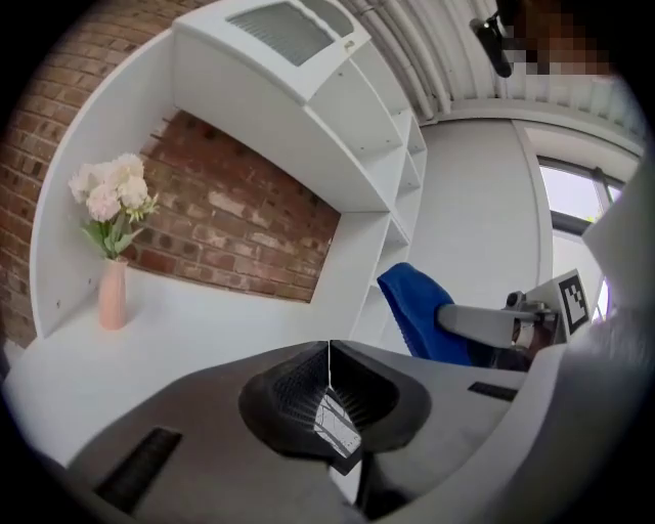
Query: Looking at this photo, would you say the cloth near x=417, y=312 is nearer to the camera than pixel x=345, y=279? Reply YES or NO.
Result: YES.
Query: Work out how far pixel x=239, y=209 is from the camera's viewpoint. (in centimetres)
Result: Roughly 45.4 centimetres from the viewpoint.
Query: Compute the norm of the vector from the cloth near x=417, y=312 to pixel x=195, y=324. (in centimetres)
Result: Just about 44.7 centimetres.
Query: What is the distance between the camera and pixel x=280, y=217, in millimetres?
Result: About 560 millimetres from the camera.
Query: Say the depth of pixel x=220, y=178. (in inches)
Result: About 15.3 inches.
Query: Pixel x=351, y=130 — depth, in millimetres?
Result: The depth is 526 millimetres.
